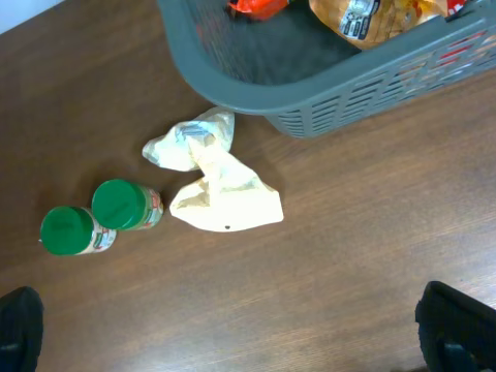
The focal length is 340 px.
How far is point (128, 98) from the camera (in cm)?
54.7
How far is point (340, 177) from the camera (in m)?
0.460
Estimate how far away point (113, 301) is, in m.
0.509
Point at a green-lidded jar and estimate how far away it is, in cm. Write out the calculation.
Pixel: (127, 207)
Endpoints: (93, 197), (160, 217)
Size in the image = sqrt((160 - 93)^2 + (217 - 197)^2) = 70 px
Real size ≈ 9.5 cm
Distance from the camera = focal length * real size / size in the image = 340 * 9.5 / 70 = 46.1 cm
